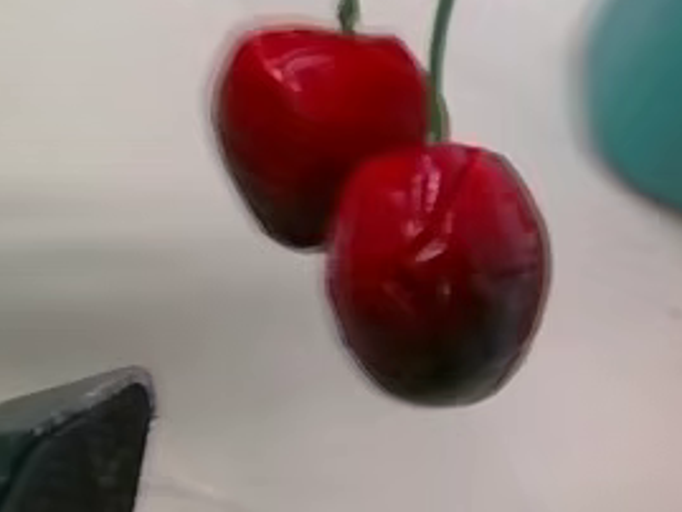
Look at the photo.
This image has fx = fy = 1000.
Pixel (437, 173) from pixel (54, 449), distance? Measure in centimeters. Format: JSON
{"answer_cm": 4.5}
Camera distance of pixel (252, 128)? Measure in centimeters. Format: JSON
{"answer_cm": 12.7}
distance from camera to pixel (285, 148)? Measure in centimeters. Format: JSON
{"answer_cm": 12.6}
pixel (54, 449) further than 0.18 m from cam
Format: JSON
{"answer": false}
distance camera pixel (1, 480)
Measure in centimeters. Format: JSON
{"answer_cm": 7.0}
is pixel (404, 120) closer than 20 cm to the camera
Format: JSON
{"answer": true}
